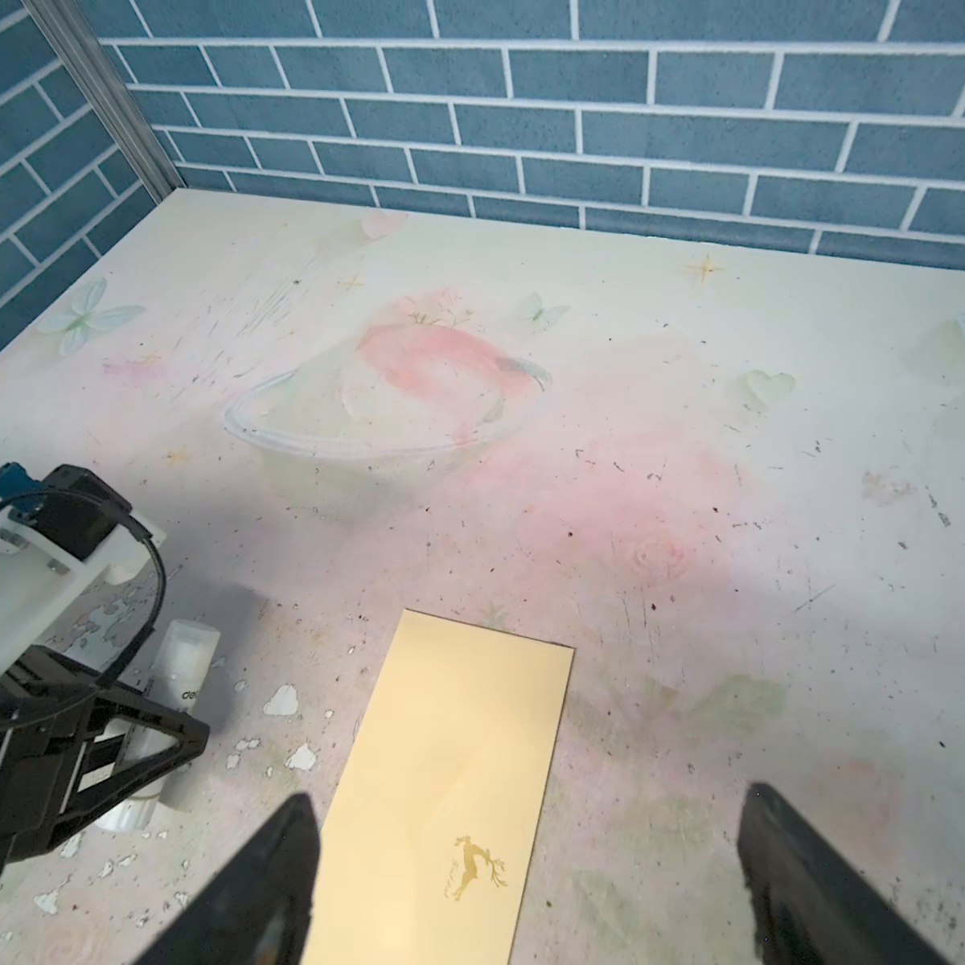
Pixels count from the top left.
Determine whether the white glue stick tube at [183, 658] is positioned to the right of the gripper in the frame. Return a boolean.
False
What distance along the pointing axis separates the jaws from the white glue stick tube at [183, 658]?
Approx. 18.4cm.
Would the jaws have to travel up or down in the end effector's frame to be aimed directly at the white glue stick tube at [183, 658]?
Down.
